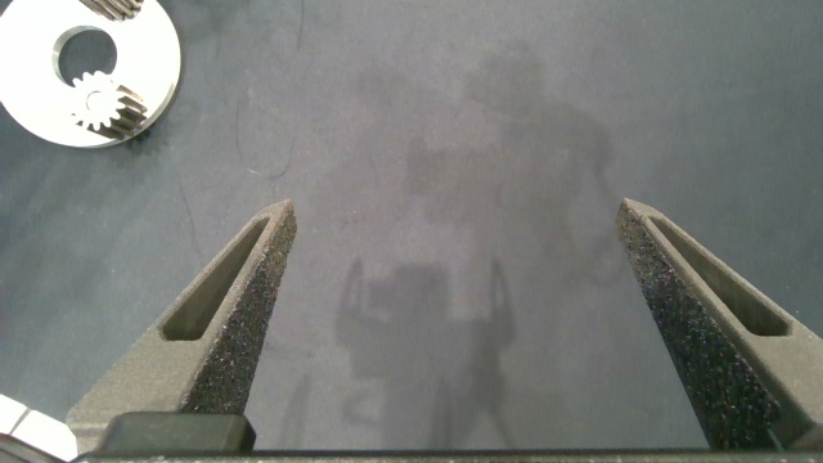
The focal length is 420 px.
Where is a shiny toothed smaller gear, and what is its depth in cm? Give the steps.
Location: (109, 109)
Opposite edges: (94, 131), (117, 84)
Size in the image = √((117 − 94)² + (131 − 84)²) = 52 px
Actual size ≈ 3.7 cm
Depth = focal length × actual size / size in the image = 420 × 3.7 / 52 = 29.9 cm
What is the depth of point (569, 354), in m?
0.319
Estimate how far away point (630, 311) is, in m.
0.321
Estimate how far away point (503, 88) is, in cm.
33.3
